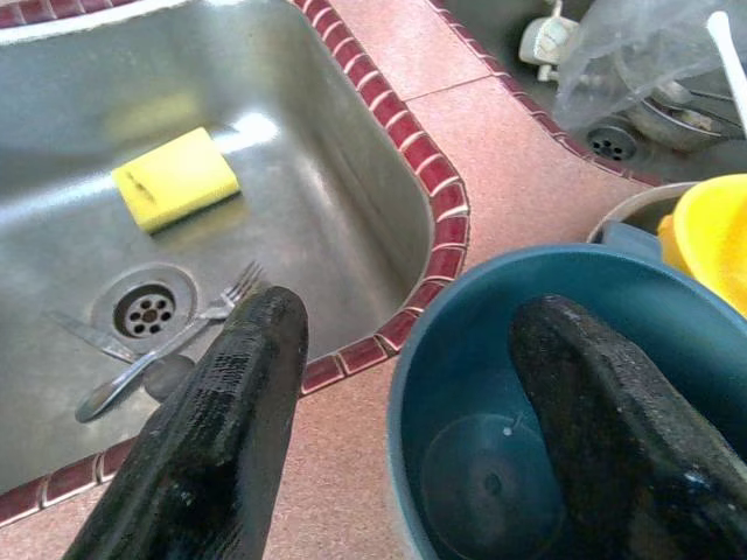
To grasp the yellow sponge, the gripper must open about 0.094 meters.
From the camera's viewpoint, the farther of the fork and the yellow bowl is the fork.
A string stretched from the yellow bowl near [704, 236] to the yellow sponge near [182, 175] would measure 0.398 meters.
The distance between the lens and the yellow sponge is 0.425 meters.
